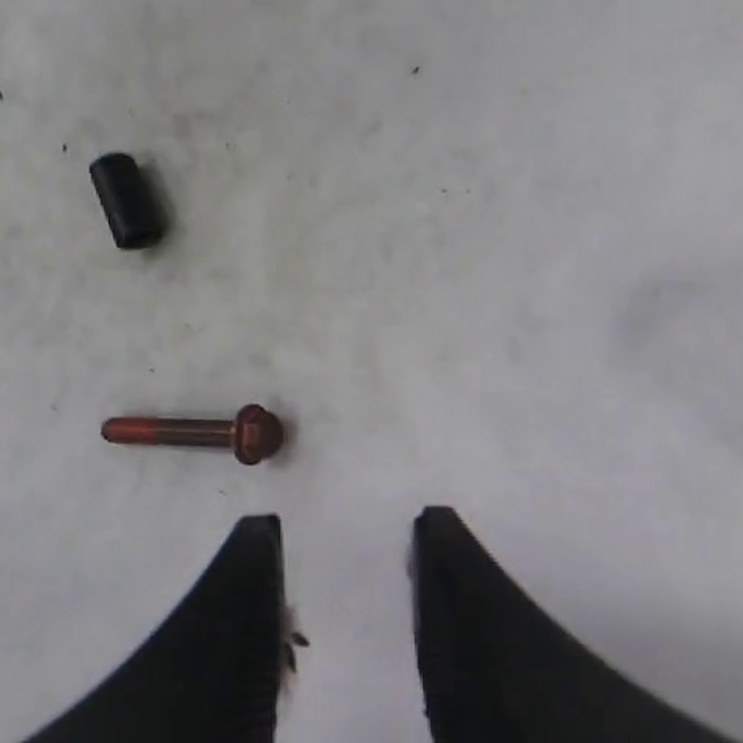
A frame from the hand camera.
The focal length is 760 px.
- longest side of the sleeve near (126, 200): 3.4cm
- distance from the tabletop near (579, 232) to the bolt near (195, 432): 13.7cm
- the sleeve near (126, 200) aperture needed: 2.0cm
